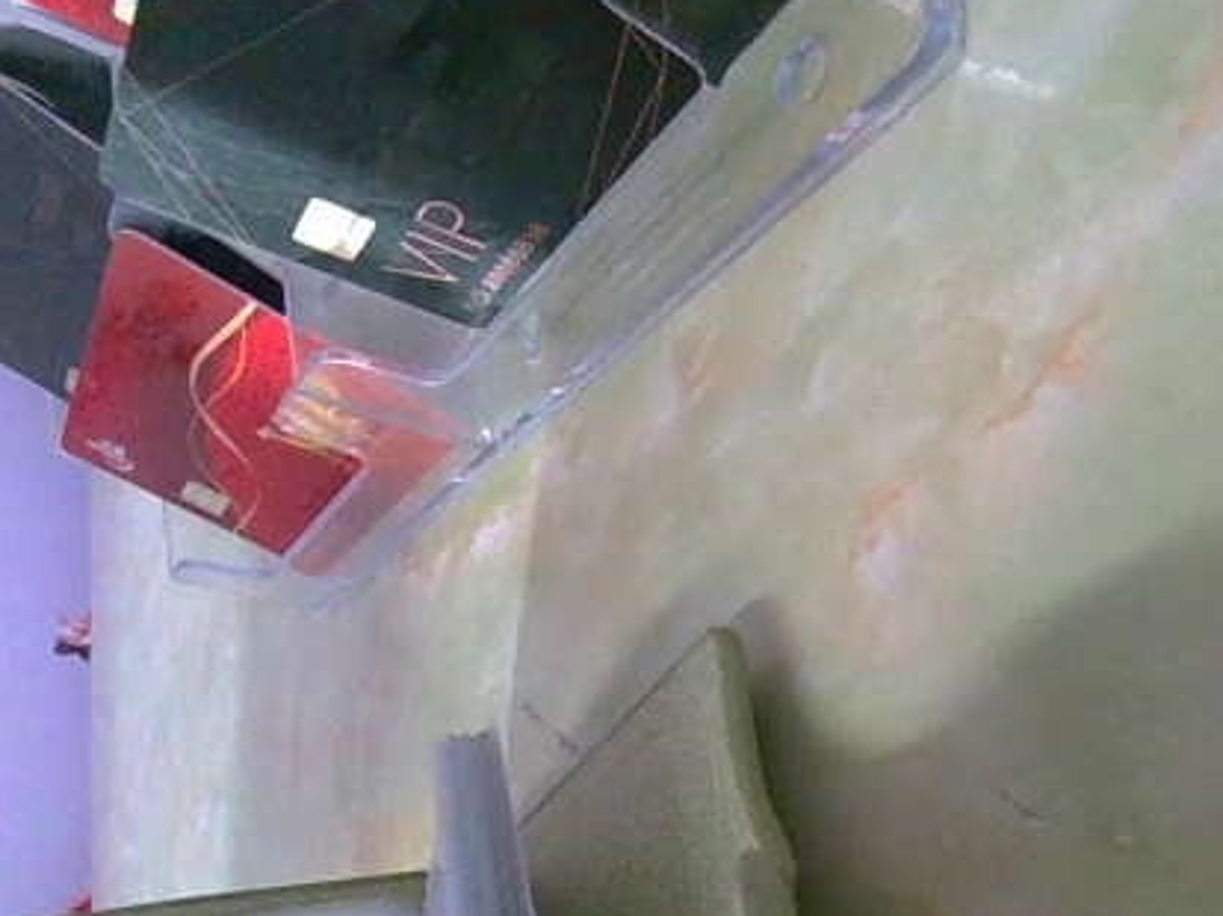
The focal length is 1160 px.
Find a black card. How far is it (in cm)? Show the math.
Position in the image: (394, 104)
Edges: (136, 27), (645, 147)
Size in pixels = √((645 − 136)² + (147 − 27)²) = 523 px
Physical size ≈ 5.6 cm
Depth = focal length × physical size ÷ size in pixels = 1160 × 5.6 ÷ 523 = 12.4 cm
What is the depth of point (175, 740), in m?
0.402
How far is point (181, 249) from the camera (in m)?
0.160
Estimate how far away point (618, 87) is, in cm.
12.8
